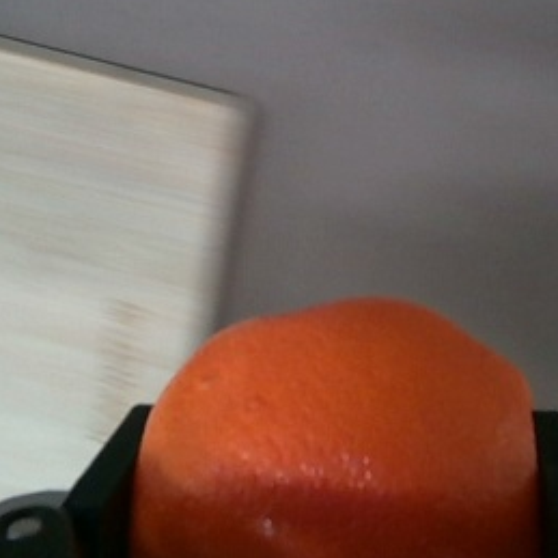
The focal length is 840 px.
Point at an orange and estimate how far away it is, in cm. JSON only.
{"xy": [337, 494], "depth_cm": 11.6}
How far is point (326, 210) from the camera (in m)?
0.31
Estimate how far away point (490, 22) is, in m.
0.29
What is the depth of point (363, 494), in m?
0.12
